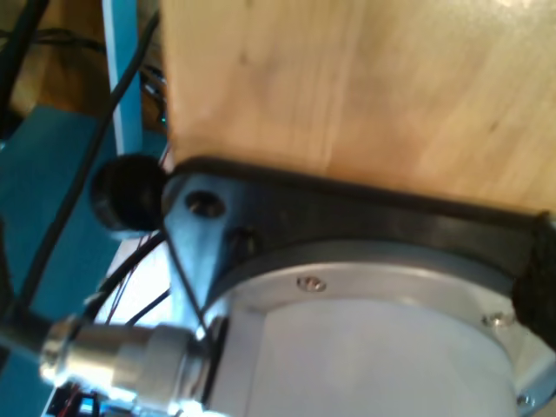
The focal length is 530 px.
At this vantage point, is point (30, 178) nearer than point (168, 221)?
No

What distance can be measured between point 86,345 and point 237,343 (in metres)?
0.047

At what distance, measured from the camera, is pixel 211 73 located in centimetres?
12.6

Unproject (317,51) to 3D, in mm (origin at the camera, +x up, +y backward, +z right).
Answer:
(36, -119, 9)

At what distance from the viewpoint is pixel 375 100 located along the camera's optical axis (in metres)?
0.125

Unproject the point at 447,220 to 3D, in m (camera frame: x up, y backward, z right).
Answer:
(-0.002, -0.141, 0.046)

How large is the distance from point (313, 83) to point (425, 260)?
0.058 meters

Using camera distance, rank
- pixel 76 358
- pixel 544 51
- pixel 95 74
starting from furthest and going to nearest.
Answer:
1. pixel 95 74
2. pixel 76 358
3. pixel 544 51

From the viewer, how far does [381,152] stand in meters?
0.136

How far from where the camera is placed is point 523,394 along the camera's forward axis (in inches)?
7.21

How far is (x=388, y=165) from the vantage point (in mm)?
138

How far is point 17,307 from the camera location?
17.4cm

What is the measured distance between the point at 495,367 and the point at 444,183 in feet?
0.198

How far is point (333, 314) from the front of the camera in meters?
0.157

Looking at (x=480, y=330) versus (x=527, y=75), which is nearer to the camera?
(x=527, y=75)

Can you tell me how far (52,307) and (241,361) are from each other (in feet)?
2.365

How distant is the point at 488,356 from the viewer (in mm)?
157

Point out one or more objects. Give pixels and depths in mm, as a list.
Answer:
- black mounting plate (347, 209): 144 mm
- metal connector (114, 360): 161 mm
